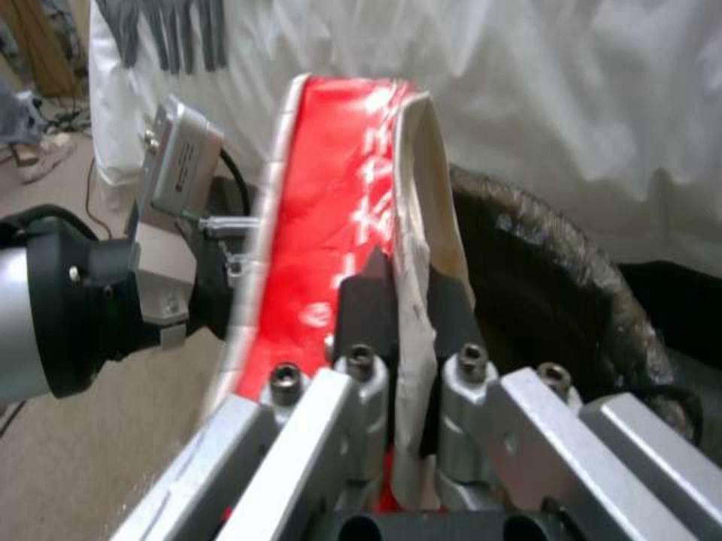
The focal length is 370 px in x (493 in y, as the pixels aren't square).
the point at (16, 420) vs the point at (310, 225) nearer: point at (310, 225)
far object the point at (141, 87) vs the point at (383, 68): point at (141, 87)
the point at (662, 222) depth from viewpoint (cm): 27
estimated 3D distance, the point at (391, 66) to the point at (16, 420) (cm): 79
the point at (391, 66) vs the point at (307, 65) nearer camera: point at (391, 66)
